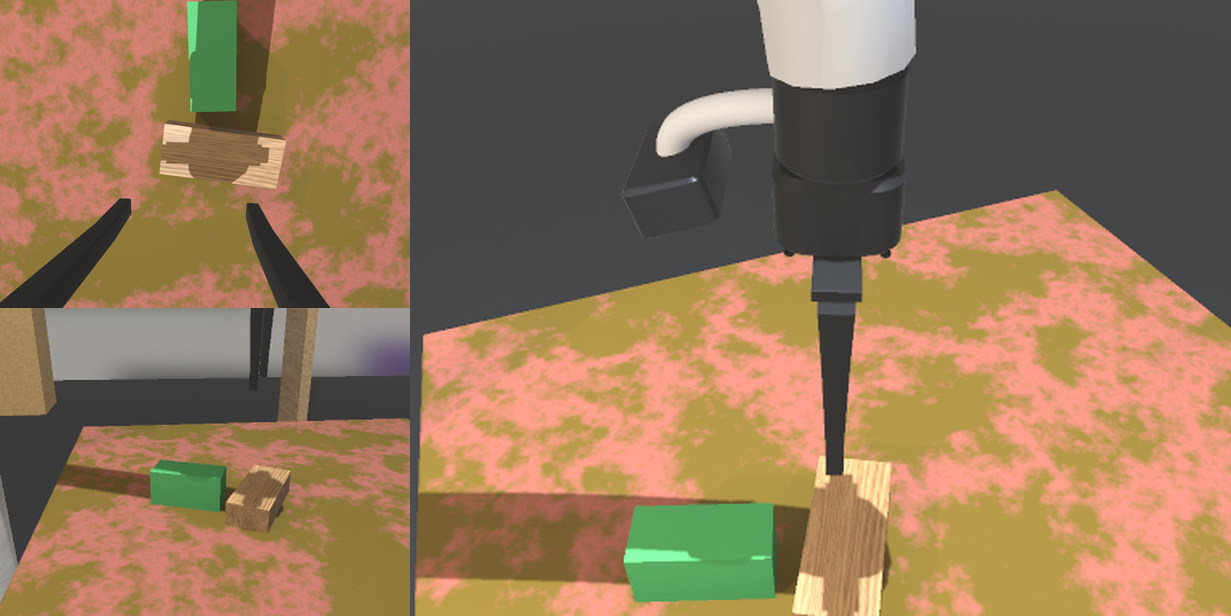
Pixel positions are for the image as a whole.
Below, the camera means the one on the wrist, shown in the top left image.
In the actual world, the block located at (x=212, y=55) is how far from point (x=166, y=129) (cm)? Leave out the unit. 8.8
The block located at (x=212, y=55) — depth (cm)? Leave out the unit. 24.8
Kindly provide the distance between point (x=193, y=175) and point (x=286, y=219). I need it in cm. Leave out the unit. 13.9
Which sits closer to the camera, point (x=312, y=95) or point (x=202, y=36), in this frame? point (x=202, y=36)
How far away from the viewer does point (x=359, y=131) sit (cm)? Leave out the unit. 31.5
